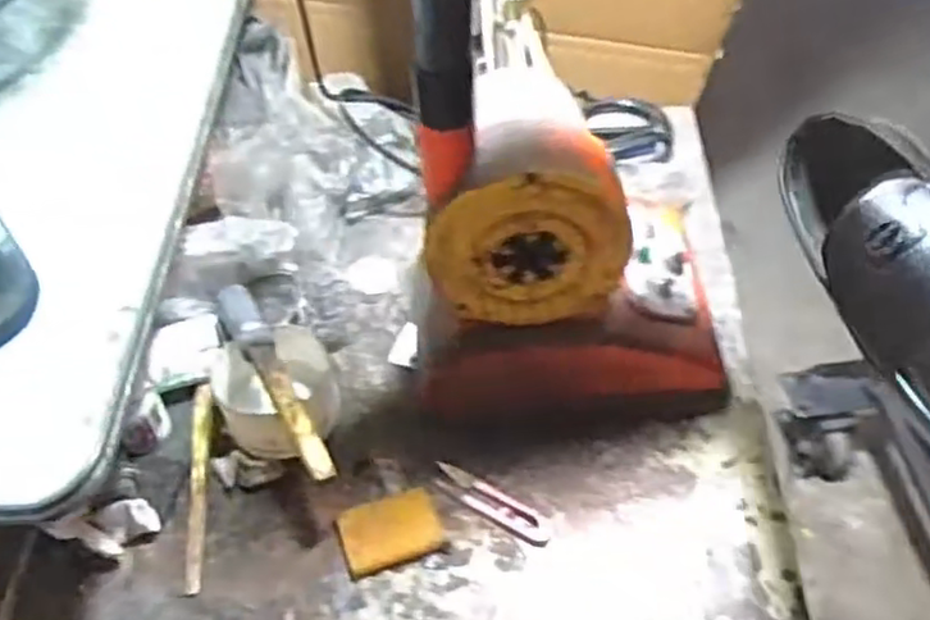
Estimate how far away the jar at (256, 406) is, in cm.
62.5
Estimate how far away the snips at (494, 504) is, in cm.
59.3
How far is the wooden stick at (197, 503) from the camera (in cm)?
61.3
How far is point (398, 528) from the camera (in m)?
0.575
